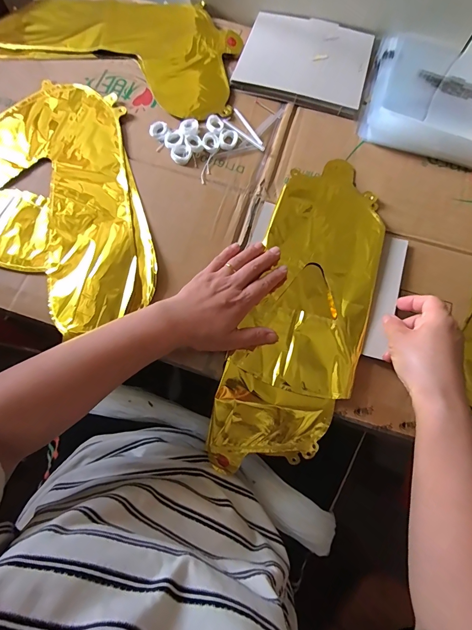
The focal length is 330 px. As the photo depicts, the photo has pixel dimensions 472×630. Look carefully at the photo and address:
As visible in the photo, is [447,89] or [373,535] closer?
[447,89]

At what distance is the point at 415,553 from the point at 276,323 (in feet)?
0.841

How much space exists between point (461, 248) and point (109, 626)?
512 mm

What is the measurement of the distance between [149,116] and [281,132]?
198mm

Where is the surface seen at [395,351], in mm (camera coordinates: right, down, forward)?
(163, 38, 339)

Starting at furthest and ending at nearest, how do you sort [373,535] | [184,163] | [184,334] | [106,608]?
[373,535], [184,163], [184,334], [106,608]

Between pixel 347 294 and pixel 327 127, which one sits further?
pixel 327 127

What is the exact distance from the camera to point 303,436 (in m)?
0.377

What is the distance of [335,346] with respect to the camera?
383 millimetres

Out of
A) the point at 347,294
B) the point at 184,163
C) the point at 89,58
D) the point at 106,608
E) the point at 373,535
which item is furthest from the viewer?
the point at 373,535

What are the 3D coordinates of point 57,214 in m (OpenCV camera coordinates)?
(-0.231, -0.129, 0.429)

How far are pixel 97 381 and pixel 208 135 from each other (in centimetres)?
36.7

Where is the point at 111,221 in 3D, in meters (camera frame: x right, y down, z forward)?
(-0.162, -0.121, 0.432)

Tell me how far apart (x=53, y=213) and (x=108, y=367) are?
23.9 centimetres

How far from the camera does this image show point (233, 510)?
37.4cm

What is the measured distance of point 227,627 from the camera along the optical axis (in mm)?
219

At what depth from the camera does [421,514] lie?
0.305 metres

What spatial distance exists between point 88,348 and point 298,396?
227 millimetres

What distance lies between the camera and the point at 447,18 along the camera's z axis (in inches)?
20.81

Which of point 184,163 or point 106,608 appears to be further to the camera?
point 184,163

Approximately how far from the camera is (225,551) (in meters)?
0.337

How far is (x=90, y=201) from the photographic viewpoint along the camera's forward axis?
0.438m

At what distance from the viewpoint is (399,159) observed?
483mm
